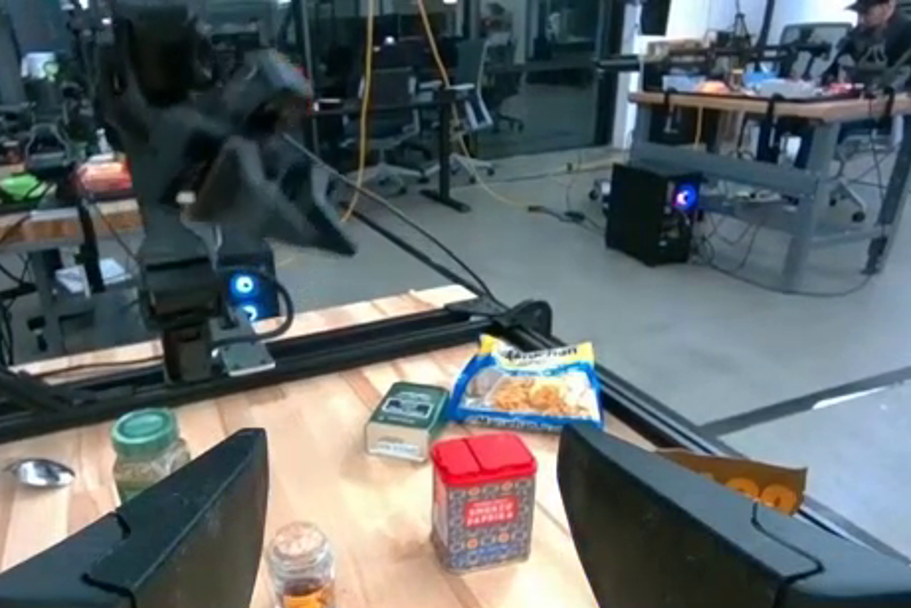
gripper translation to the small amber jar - left 5.0 centimeters, down 20.7 centimeters, forward 22.4 centimeters
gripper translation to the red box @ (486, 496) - right 6.7 centimeters, down 18.1 centimeters, forward 26.6 centimeters
